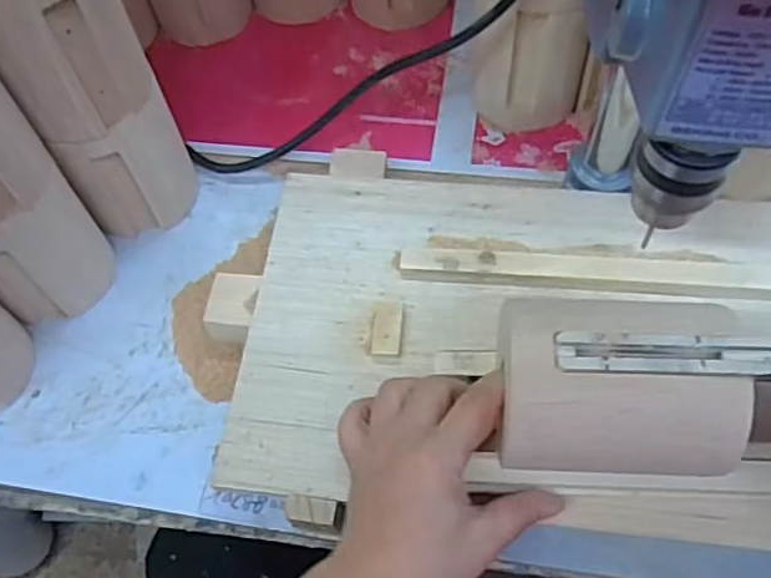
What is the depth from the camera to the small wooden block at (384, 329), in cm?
40.0
